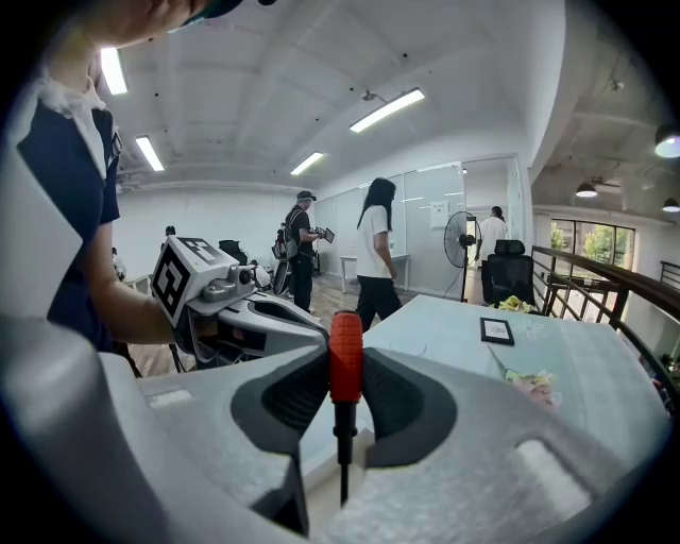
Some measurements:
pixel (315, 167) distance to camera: 4.3 m
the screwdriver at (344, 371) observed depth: 0.1 m
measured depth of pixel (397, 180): 3.1 m
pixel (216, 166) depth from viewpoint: 3.2 m
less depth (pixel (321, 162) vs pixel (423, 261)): pixel (423, 261)
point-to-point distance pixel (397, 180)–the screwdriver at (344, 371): 3.7 m
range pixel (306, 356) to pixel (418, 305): 0.8 m
